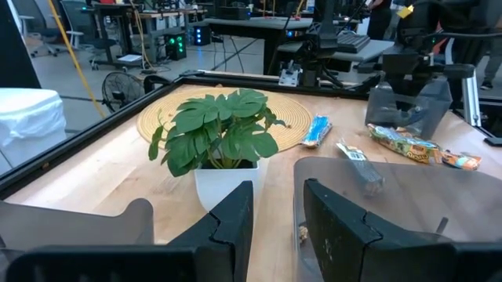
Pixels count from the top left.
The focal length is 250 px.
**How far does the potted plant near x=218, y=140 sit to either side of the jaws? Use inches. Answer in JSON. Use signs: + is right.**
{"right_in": -1.6}

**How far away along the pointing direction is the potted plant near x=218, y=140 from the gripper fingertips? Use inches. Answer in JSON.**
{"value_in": 4.6}

